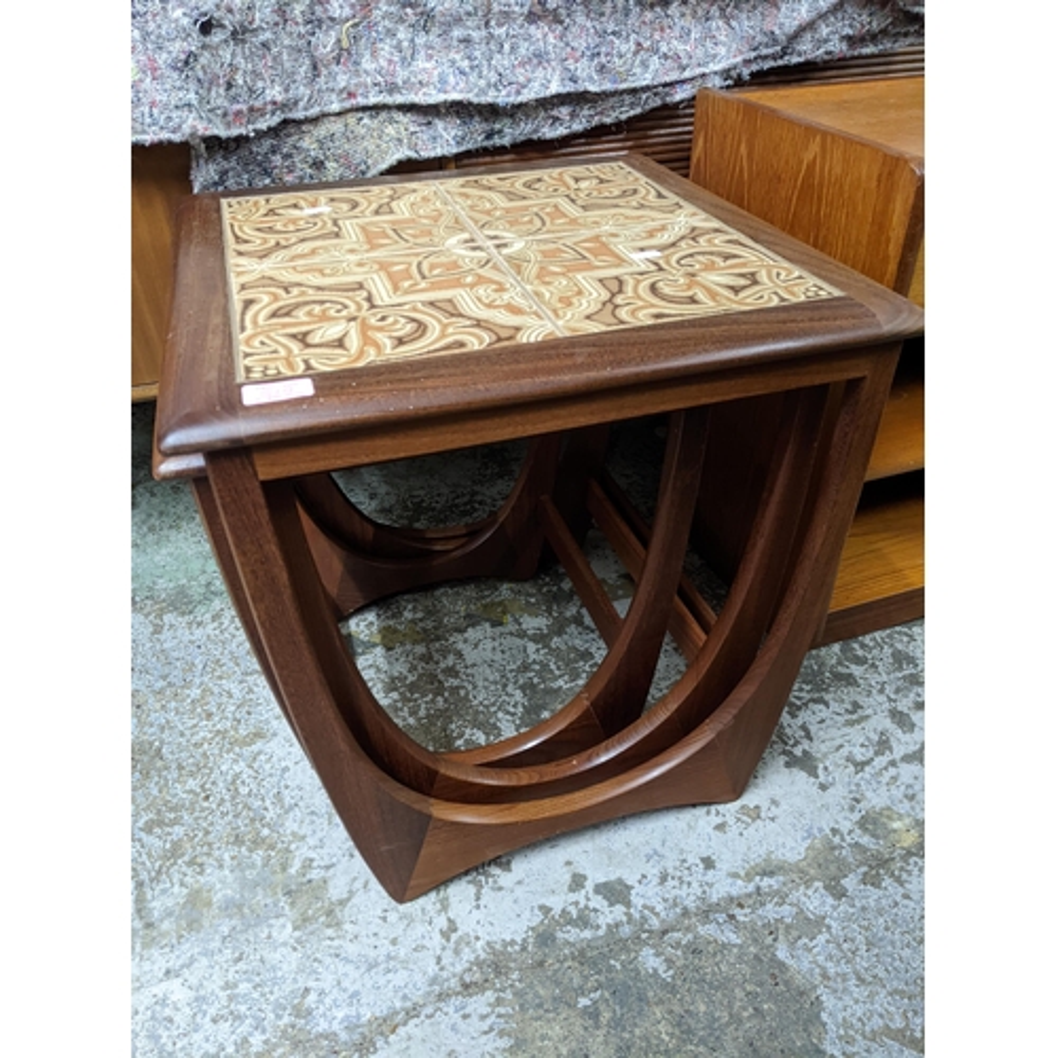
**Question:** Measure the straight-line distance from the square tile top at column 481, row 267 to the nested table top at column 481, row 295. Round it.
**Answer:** 5 centimeters

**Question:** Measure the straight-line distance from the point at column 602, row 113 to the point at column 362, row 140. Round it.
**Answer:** 25 centimeters

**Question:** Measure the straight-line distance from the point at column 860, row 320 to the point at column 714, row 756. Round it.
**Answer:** 40 centimeters

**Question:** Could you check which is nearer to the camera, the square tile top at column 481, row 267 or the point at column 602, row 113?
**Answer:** the square tile top at column 481, row 267

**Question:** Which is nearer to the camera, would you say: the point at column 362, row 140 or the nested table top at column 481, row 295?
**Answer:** the nested table top at column 481, row 295

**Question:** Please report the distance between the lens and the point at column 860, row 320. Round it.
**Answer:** 82 centimeters

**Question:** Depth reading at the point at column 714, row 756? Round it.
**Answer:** 104 centimeters

